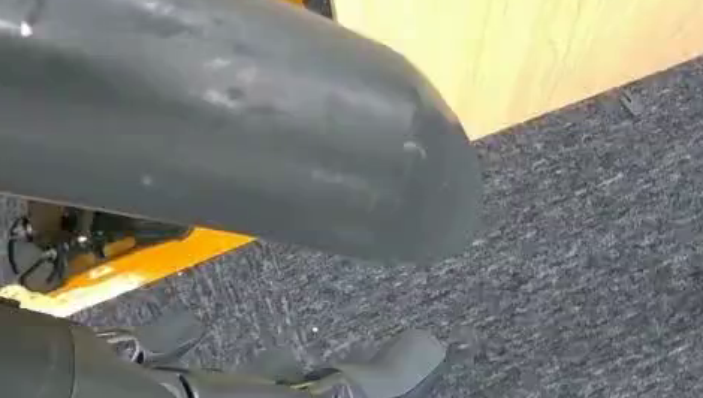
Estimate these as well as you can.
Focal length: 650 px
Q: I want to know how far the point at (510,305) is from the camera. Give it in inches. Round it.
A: 27 inches
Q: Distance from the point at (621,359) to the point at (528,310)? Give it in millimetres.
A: 95 millimetres
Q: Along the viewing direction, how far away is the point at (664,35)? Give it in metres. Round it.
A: 0.67 metres
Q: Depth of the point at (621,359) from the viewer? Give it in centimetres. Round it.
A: 67 centimetres
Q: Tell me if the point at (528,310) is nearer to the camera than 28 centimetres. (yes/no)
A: No
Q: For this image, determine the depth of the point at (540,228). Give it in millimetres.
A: 711 millimetres
